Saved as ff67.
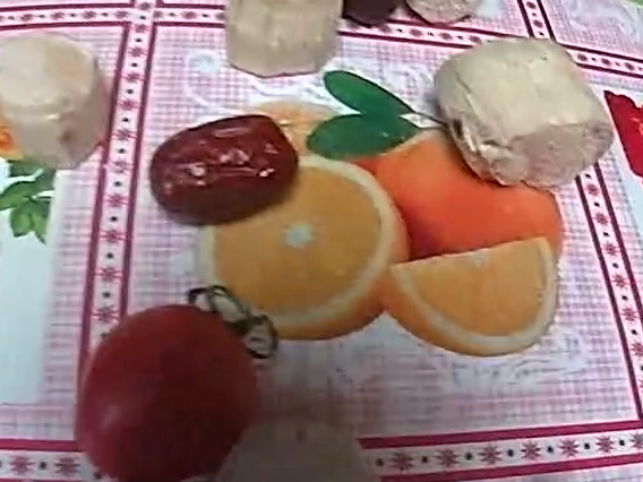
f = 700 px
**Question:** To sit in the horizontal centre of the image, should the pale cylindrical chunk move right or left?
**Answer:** Left.

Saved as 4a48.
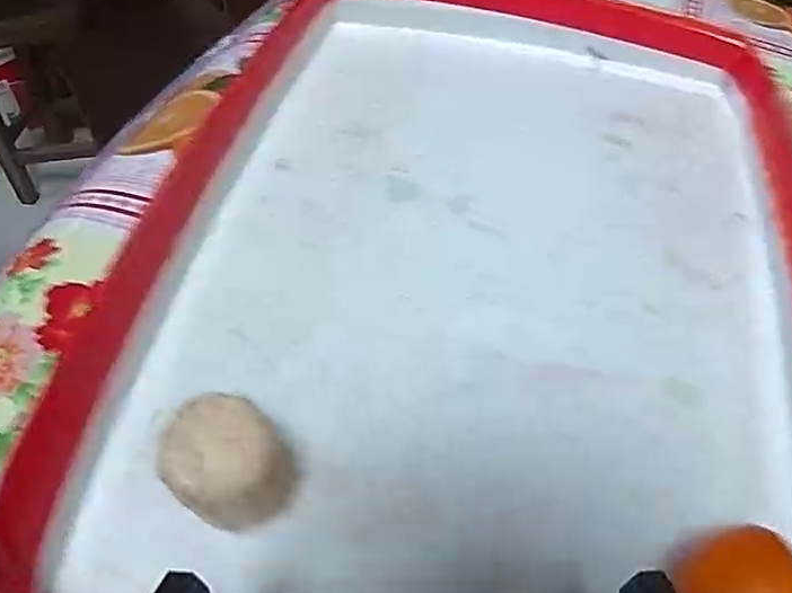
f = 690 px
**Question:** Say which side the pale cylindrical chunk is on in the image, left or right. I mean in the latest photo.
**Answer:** Left.

